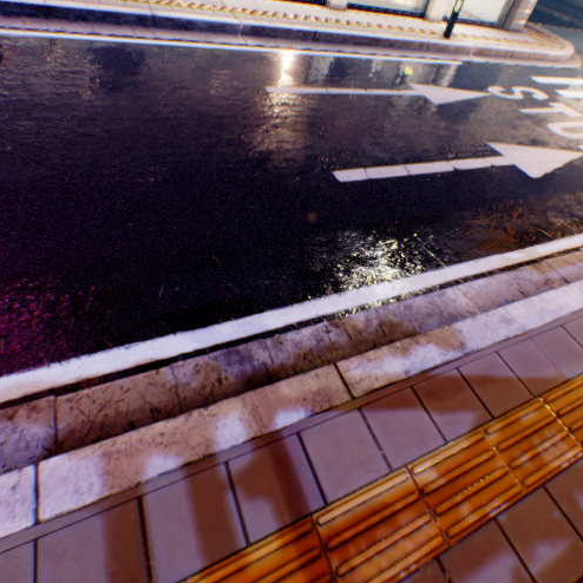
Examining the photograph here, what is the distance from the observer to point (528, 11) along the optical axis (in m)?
9.57

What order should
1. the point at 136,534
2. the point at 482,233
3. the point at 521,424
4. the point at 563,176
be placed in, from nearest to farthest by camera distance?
the point at 136,534 < the point at 521,424 < the point at 482,233 < the point at 563,176

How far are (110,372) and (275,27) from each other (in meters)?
6.56

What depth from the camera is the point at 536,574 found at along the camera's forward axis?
1.63m

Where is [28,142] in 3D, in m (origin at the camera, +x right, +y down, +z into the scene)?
(-2.29, -1.33, 3.39)

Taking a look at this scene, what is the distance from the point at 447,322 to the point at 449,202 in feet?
5.56

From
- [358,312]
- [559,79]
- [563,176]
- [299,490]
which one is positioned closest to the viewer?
[299,490]

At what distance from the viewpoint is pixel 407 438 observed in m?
1.93

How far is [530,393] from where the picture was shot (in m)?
2.19

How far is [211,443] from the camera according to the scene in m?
1.80

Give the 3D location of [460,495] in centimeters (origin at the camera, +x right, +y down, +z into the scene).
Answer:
(79, 93, 178)

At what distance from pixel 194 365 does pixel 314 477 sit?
914mm

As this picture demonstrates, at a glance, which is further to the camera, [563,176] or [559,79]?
[559,79]

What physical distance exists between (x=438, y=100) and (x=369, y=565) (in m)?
6.33

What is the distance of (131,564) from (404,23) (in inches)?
419

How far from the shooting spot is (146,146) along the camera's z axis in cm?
363

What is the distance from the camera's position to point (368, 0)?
951cm

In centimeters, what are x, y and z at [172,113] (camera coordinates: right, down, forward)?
(-130, -198, 412)

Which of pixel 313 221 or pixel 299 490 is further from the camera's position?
pixel 313 221

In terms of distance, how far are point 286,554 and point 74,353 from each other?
1497 mm

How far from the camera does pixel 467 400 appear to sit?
2.11m

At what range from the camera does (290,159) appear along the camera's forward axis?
3878mm

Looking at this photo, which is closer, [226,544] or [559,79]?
[226,544]
